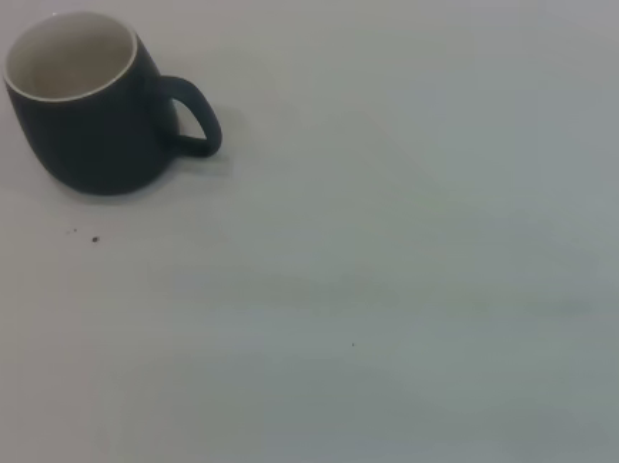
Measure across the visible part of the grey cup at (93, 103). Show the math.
Physical span ~ 9.5 cm
Edges: (24, 136), (160, 72)
Apparent span = sqrt((160 - 24)**2 + (136 - 72)**2) = 150 px
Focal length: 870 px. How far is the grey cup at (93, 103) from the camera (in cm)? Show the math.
Distance from the camera = focal length * physical span / apparent span = 870 * 9.5 / 150 = 55.1 cm
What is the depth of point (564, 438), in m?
0.50
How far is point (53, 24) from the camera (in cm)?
53.6
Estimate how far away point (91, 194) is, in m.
0.58
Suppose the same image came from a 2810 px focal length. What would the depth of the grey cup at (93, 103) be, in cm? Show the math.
Distance from the camera = focal length * physical span / apparent span = 2810 * 9.5 / 150 = 178.0 cm
